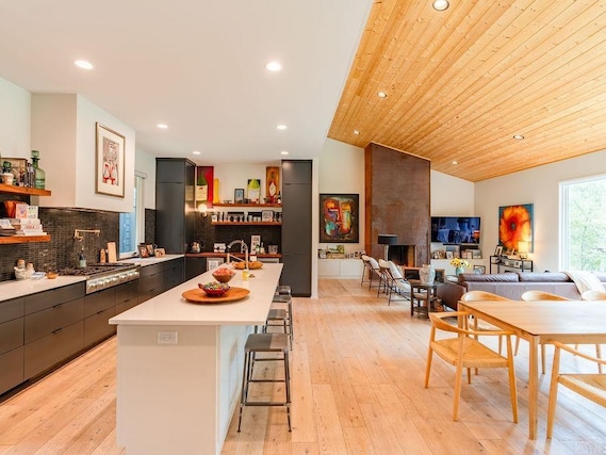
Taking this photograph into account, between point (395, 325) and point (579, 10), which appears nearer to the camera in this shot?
point (579, 10)

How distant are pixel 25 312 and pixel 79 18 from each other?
2.24 meters

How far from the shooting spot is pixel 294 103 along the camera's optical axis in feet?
12.0

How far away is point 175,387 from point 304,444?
90cm

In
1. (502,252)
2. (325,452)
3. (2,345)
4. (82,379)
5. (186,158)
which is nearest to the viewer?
(325,452)

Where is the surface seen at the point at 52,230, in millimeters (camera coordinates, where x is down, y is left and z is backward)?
(35, 2738, -3570)

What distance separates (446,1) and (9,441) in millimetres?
4966

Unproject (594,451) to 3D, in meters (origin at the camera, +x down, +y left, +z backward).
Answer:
(1.37, -1.79, -2.05)

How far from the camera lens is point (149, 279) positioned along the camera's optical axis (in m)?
4.89

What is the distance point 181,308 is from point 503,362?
229 cm

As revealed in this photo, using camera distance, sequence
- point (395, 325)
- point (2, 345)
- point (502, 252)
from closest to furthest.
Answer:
point (2, 345) → point (395, 325) → point (502, 252)

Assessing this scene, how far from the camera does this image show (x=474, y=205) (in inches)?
372

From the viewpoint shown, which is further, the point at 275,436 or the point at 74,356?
the point at 74,356

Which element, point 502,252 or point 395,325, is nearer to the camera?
point 395,325

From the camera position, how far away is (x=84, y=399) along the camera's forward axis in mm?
2596

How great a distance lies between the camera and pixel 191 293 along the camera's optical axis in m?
2.46

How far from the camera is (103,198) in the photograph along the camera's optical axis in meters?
3.92

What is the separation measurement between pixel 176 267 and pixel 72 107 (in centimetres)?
317

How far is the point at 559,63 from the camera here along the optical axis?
3.78 metres

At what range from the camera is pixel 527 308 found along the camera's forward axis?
2.83 meters

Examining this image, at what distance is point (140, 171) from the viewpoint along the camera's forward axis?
18.8ft

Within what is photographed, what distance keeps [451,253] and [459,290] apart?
16.6 ft

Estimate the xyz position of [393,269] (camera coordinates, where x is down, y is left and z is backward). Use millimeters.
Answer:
(771, -1680, -6150)
